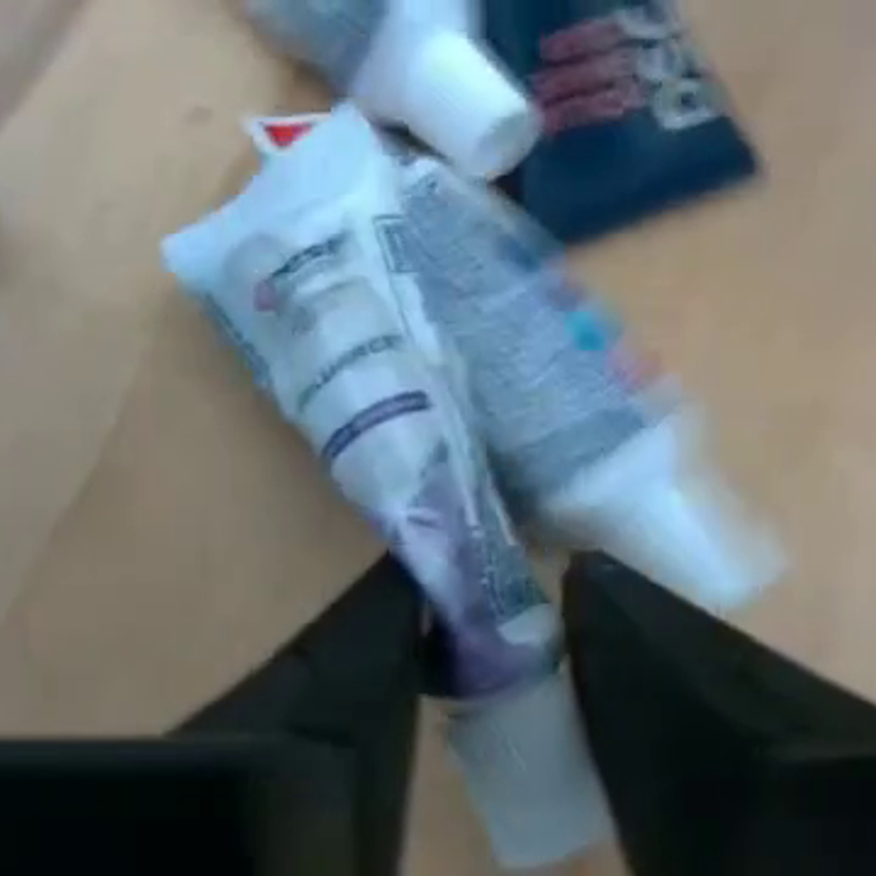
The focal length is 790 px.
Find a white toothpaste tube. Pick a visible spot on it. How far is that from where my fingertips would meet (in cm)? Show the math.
Where the fingertips would meet: pixel (491, 577), depth ≈ 10.9 cm
White toothpaste tube: pixel (281, 266), depth ≈ 10.8 cm
Ahead = object depth - fingertip depth = 10.8 - 10.9 = -0.1 cm
Right of the fingertips ≈ -2.9 cm
Down from the fingertips ≈ -4.3 cm
Total distance = √(ahead² + right² + down²) = √((-0.1)² + (-2.9)² + (-4.3)²) = 5.2 cm
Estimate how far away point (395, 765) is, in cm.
7.5
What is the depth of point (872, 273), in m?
0.138
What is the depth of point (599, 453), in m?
0.100
